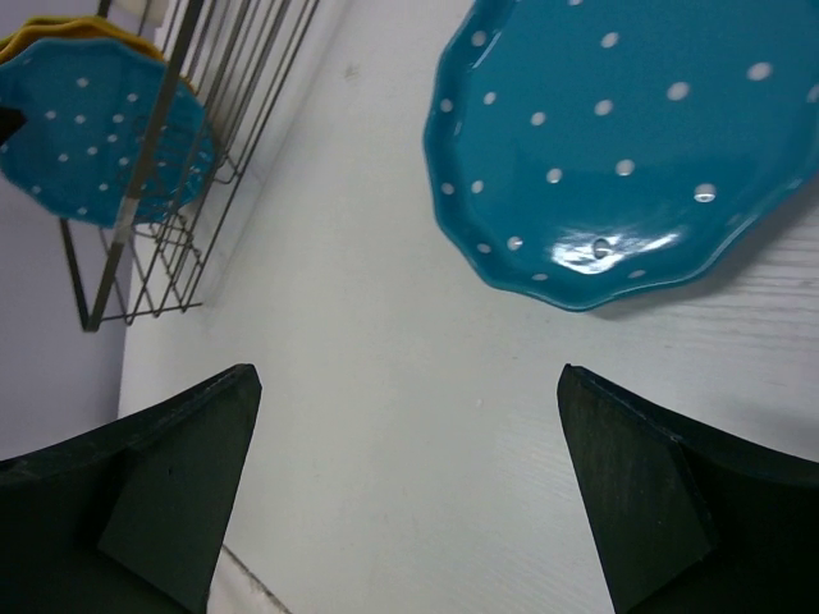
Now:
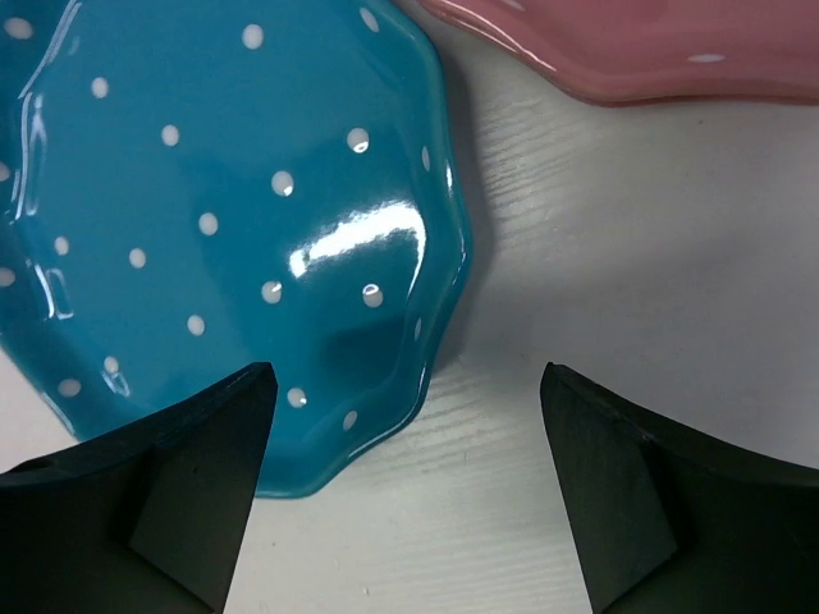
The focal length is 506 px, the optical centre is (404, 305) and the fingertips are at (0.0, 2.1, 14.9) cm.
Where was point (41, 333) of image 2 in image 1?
[447, 145]
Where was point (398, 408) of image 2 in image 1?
[678, 272]
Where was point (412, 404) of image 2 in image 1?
[691, 273]
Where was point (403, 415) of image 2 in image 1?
[678, 277]
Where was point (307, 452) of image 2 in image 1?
[587, 282]
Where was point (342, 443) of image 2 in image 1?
[618, 282]
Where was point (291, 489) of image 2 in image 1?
[564, 302]
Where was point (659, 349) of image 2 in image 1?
out of view
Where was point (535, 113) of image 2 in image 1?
out of view
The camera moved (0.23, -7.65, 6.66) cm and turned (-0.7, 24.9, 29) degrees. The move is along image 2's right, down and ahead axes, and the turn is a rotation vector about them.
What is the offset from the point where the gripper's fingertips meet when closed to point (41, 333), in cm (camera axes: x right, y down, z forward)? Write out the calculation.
Match in image 1: (447, 145)
Lens distortion: small
With the camera's turn undone = (447, 145) rotated by (0.7, -24.9, -29) degrees = (132, 181)
Disparity in y = 181 - 333 = -152 px
Pixels from centre = 181 - 305 = -124 px
Depth = (focal length * move down - pixels from centre * move ahead) / disparity = (506 * (-7.65) - (-124) * 6.66) / (-152) = (-3870.9 - (-825.84)) / (-152) = -3045.06 / (-152) = 20.0 cm
Right of the camera ≈ -14.6 cm
Down from the camera ≈ 1.1 cm
Offset = (right, down, depth) - fingertips = (-14.6, 1.1, 20.0) - (0.0, 2.1, 14.9) = (-14.6, -1.0, 5.1) cm
Between the fingers? no
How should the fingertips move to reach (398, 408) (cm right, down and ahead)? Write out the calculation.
Match in image 1: (678, 272)
Lens distortion: small
With the camera's turn undone = (678, 272) rotated by (0.7, -24.9, -29) degrees = (399, 206)
Disparity in y = 206 - 408 = -202 px
Pixels from centre = 206 - 305 = -99 px
Depth = (focal length * move down - pixels from centre * move ahead) / disparity = (506 * (-7.65) - (-99) * 6.66) / (-202) = (-3870.9 - (-659.34)) / (-202) = -3211.56 / (-202) = 15.9 cm
Right of the camera = (x - centre x) * depth / focal length = (398 - 404) * 15.9 / 506 = -0.2 cm
Down from the camera = (y - centre y) * depth / focal length = (408 - 305) * 15.9 / 506 = 3.2 cm
Offset = (right, down, depth) - fingertips = (-0.2, 3.2, 15.9) - (0.0, 2.1, 14.9) = (-0.2, 1.1, 1.0) cm
Between the fingers? maybe
